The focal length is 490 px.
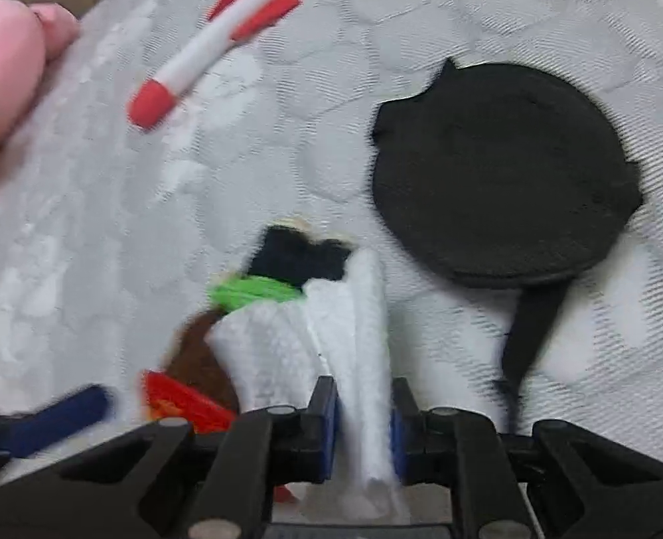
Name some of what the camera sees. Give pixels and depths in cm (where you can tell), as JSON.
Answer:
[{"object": "lid", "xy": [504, 177], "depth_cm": 19.5}, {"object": "white cloth", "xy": [351, 337], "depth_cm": 14.1}, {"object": "doll", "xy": [252, 291]}]

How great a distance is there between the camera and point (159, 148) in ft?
1.204

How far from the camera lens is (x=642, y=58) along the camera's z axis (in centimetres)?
22.5

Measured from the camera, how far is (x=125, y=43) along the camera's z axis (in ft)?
1.747

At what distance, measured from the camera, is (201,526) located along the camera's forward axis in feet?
0.189

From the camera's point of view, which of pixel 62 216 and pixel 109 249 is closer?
pixel 109 249

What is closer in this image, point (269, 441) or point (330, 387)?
point (269, 441)

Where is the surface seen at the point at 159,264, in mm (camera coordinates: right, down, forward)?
(-110, -3, 305)

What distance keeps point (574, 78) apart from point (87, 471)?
28.1 cm

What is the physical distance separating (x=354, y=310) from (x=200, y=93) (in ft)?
0.980

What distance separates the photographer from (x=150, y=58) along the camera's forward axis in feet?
1.552

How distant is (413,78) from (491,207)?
133 mm

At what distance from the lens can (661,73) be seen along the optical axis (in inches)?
8.50

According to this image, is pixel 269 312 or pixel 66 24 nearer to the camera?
pixel 269 312

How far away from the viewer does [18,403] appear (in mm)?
306

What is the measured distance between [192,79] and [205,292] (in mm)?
204

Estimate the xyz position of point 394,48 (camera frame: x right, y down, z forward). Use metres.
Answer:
(0.041, -0.149, 0.310)

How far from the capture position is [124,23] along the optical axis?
0.578 metres
